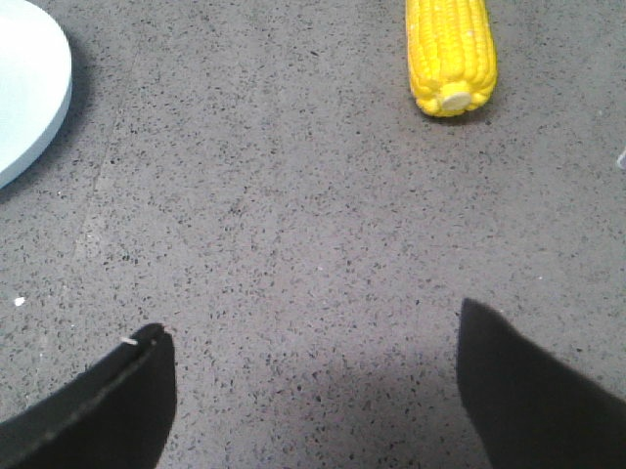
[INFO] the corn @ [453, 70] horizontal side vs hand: Right.
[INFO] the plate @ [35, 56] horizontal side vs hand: Left.
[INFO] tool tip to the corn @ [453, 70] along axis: 18.9 centimeters.
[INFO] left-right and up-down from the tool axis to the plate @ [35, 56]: Left: 19.0 centimeters and up: 6.1 centimeters.
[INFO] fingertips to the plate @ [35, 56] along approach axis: 24.7 centimeters.
